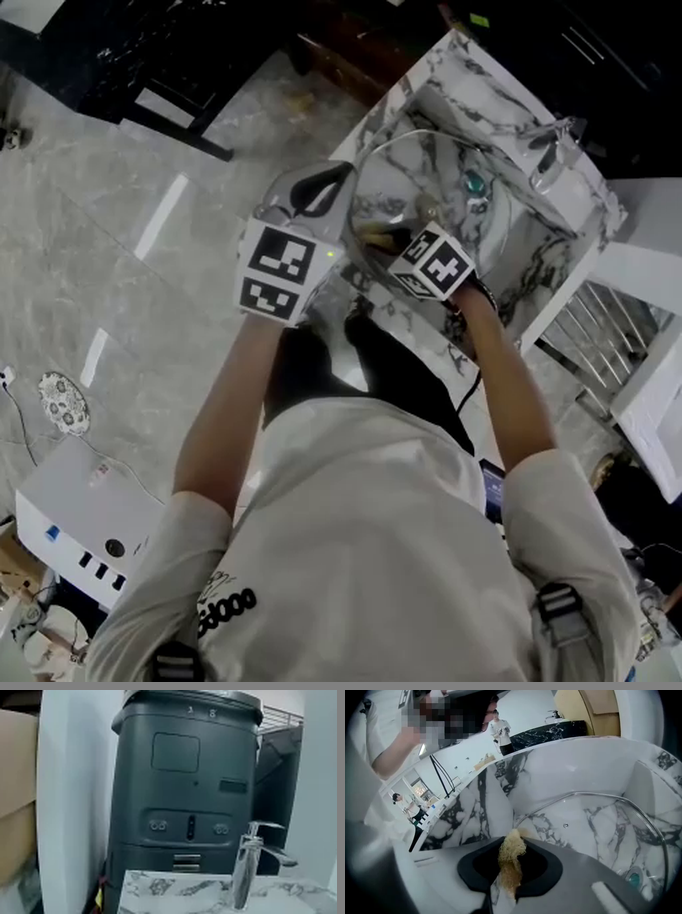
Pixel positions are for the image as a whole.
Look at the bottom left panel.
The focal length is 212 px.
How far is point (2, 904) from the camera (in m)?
0.74
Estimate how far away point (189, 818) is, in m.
0.74
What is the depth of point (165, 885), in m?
0.42
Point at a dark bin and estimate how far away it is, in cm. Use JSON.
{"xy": [184, 779], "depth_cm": 71.0}
